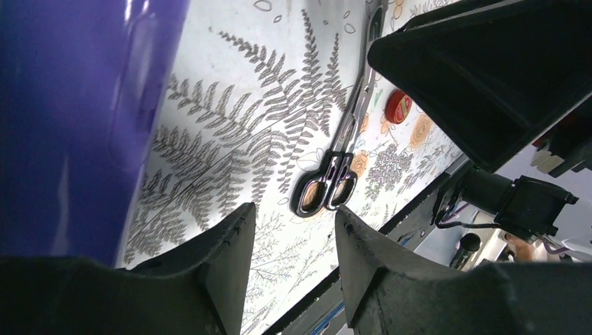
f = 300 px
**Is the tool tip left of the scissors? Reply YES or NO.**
YES

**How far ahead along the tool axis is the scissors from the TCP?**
The remaining forward travel before the fingers are even with the scissors is 4.9 cm.

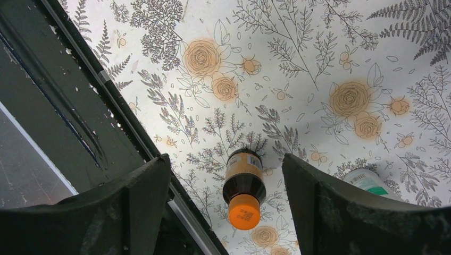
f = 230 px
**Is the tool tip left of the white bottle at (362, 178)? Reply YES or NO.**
YES

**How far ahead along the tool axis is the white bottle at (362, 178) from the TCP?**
The remaining forward travel before the fingers are even with the white bottle at (362, 178) is 4.7 cm.

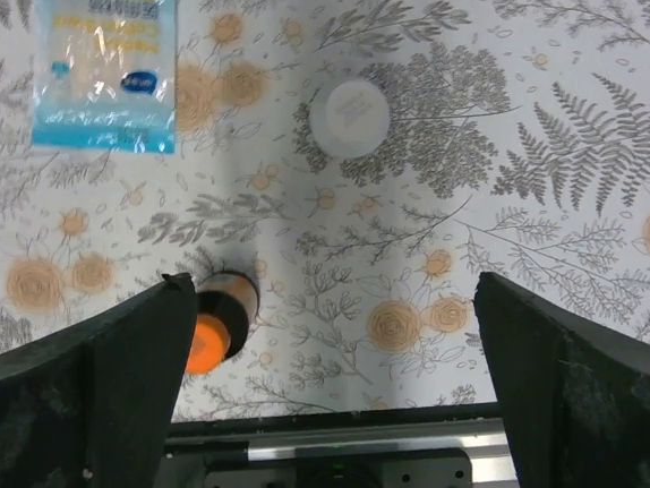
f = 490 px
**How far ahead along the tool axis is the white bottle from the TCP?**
The remaining forward travel before the fingers are even with the white bottle is 12.0 cm.

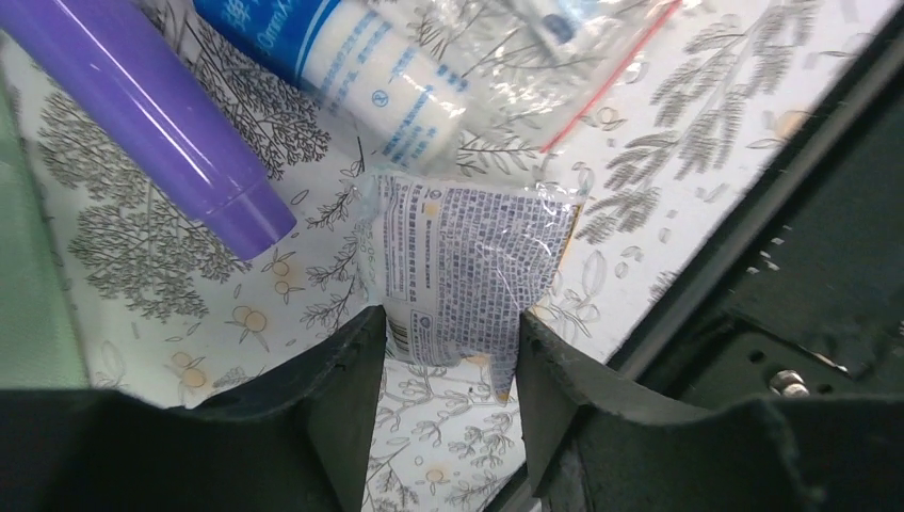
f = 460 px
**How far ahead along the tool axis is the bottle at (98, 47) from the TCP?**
The remaining forward travel before the fingers are even with the bottle at (98, 47) is 4.6 cm.

